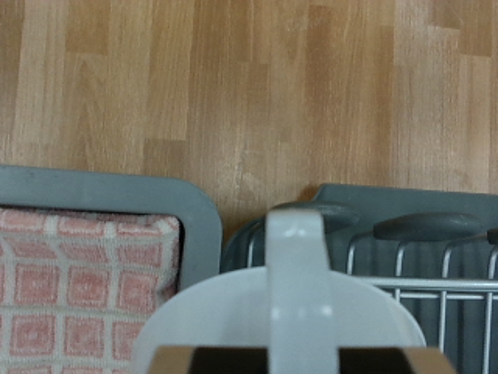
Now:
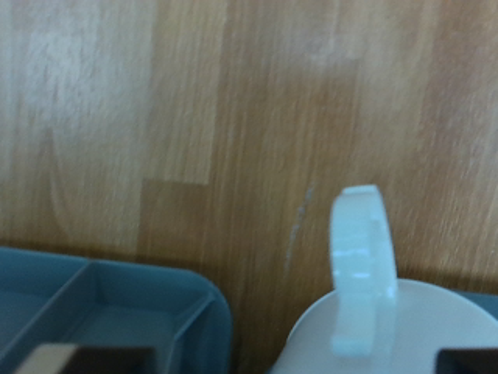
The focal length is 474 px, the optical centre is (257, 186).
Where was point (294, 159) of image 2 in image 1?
[236, 122]
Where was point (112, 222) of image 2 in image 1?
[125, 167]
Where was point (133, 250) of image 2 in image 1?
hidden
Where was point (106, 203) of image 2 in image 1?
[121, 155]
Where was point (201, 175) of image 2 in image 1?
[181, 134]
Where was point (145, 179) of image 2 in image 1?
[146, 139]
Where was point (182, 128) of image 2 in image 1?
[168, 106]
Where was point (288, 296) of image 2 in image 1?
[240, 209]
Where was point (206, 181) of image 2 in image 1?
[184, 138]
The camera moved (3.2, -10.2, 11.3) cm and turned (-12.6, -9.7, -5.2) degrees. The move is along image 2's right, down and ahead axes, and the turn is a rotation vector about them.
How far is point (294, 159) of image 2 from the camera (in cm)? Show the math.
Match in image 1: (236, 122)
Lens distortion: small
Without the rotation = (236, 122) rotated by (12.6, 9.7, 5.2) degrees = (329, 12)
Shift in y = 12 − 159 = -147 px
Pixels from centre = 12 − 186 = -174 px
Depth = (focal length × move down − pixels from centre × move ahead) ÷ shift = (474 × (-10.2) − (-174) × 11.3) ÷ (-147) = (-4834.8 − (-1966.2)) ÷ (-147) = -2868.6 ÷ (-147) = 19.5 cm
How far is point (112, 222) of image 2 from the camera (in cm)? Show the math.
Match in image 1: (125, 167)
Lens distortion: small
Without the rotation = (125, 167) rotated by (12.6, 9.7, 5.2) degrees = (212, 54)
Shift in y = 54 − 222 = -168 px
Pixels from centre = 54 − 186 = -132 px
Depth = (focal length × move down − pixels from centre × move ahead) ÷ shift = (474 × (-10.2) − (-132) × 11.3) ÷ (-168) = (-4834.8 − (-1491.6)) ÷ (-168) = -3343.2 ÷ (-168) = 19.9 cm
